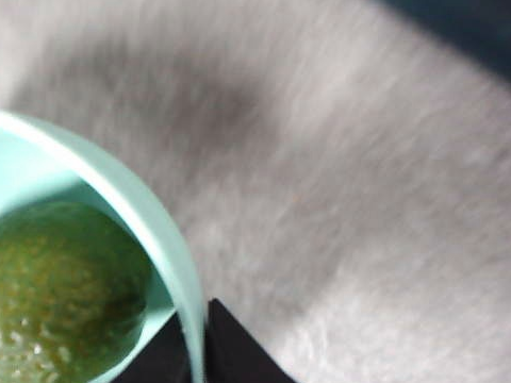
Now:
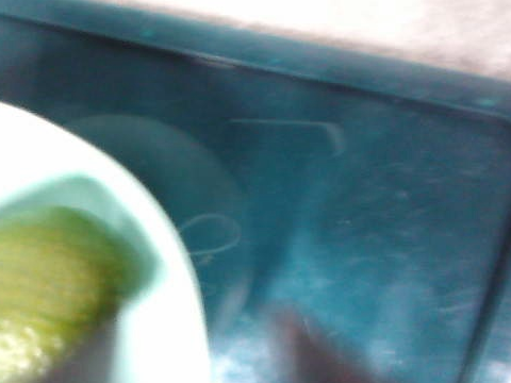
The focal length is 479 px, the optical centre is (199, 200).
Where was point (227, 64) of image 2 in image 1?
out of view
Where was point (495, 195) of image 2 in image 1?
out of view
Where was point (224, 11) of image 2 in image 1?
out of view
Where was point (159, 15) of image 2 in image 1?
out of view
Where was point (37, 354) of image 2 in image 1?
moved
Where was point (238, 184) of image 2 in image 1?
out of view
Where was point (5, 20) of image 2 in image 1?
out of view
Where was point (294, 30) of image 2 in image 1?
out of view
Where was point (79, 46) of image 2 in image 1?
out of view
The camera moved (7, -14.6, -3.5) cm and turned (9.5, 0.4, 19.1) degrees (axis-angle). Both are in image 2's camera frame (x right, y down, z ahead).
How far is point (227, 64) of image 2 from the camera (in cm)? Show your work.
Same point in image 1: out of view, so can't triangulate
Estimated depth ≈ 14.3 cm
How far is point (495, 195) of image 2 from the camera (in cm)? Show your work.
Same point in image 1: out of view, so can't triangulate
Estimated depth ≈ 13.5 cm
